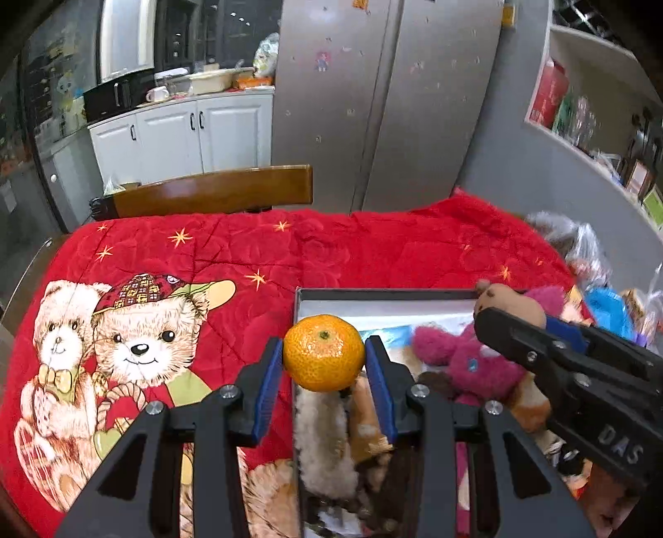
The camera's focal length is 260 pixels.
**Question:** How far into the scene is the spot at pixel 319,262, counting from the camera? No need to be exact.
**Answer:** 280 mm

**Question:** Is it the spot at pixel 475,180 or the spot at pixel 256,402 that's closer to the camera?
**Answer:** The spot at pixel 256,402

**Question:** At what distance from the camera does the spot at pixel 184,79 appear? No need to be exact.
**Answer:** 1073 mm

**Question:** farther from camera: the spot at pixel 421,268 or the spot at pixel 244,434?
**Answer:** The spot at pixel 421,268

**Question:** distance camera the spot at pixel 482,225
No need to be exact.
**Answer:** 361 mm

